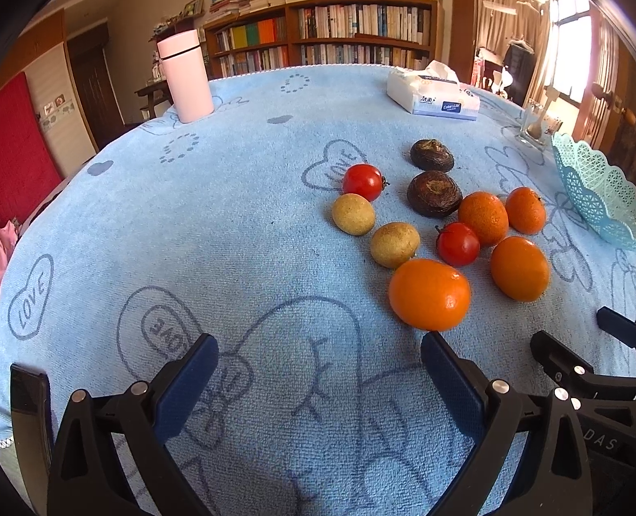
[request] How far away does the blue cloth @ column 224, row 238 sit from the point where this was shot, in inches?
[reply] I'd estimate 6.4 in.
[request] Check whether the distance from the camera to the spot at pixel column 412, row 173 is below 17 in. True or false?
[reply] True.
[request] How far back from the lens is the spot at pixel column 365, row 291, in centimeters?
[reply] Approximately 13.5 cm.
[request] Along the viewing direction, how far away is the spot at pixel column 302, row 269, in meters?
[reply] The spot at pixel column 302, row 269 sits about 0.144 m away.
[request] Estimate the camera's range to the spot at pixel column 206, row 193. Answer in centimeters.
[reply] The depth is 19.1 cm.
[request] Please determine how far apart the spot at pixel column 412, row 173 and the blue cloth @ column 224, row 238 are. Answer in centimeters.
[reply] About 16.4 cm apart.
